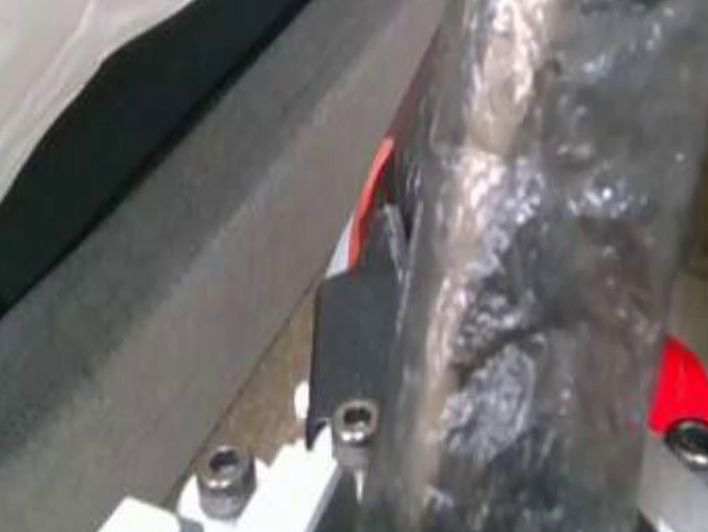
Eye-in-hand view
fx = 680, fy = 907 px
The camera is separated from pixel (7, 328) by 0.310 m.
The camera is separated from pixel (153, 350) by 0.360 m.
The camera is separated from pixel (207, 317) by 0.400 m.
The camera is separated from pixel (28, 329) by 0.313 m.
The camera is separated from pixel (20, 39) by 0.176 m.
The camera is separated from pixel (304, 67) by 0.419 m.
